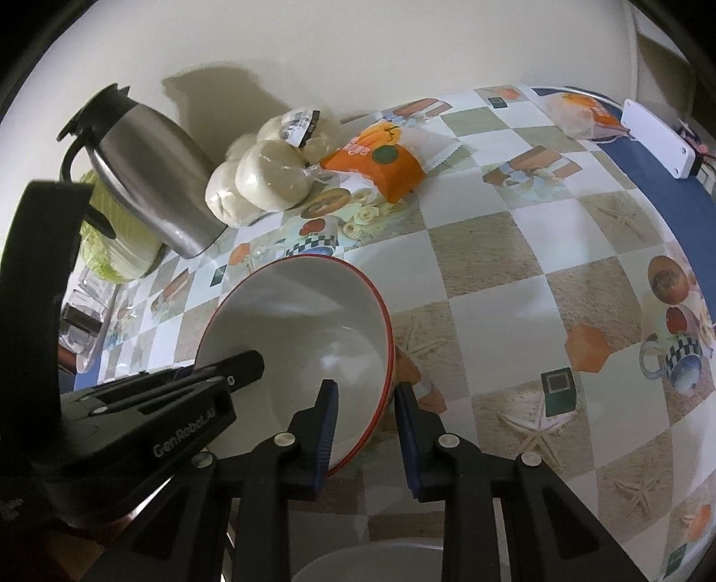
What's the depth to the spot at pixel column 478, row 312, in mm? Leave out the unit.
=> 153
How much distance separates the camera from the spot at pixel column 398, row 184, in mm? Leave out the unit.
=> 199
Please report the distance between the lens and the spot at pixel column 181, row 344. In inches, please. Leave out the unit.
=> 9.5
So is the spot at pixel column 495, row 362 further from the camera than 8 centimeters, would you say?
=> Yep
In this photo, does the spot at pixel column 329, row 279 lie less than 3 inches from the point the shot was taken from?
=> Nope
